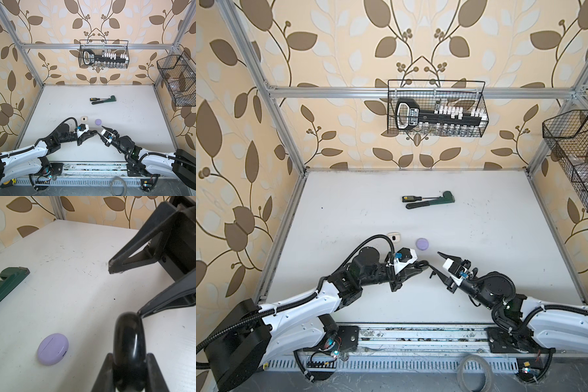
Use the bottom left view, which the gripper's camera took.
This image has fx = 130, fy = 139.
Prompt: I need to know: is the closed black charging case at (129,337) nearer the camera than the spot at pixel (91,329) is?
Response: yep

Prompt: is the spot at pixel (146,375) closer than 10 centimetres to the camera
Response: yep

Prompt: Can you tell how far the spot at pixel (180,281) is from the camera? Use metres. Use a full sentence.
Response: Looking through the camera, the spot at pixel (180,281) is about 0.087 metres away.

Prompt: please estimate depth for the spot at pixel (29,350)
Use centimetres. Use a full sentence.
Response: The camera is separated from the spot at pixel (29,350) by 29.2 centimetres.

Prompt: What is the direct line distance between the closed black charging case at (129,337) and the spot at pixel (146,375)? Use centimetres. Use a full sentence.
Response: In the real scene, the closed black charging case at (129,337) and the spot at pixel (146,375) are separated by 2.2 centimetres, point to point.

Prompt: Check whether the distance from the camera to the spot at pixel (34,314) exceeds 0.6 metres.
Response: nope

